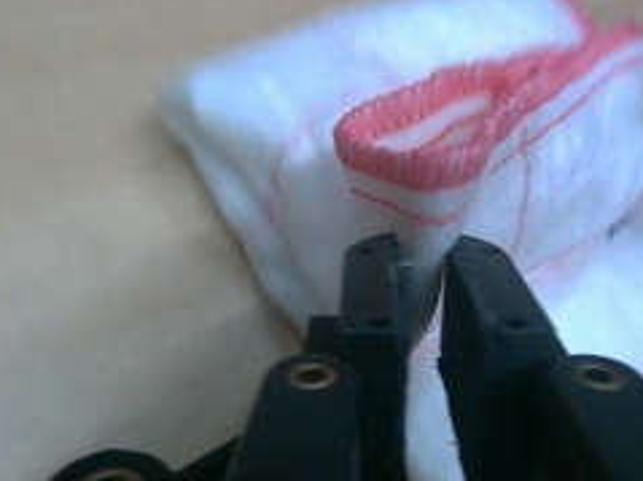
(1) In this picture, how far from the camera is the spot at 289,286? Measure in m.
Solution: 0.130
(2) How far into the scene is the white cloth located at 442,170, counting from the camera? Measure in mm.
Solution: 92
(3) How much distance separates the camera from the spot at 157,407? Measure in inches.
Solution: 4.7
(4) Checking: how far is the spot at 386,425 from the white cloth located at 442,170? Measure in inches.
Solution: 1.6
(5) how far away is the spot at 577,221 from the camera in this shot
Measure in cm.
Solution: 14.2
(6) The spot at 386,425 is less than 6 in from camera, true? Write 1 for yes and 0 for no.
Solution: 1
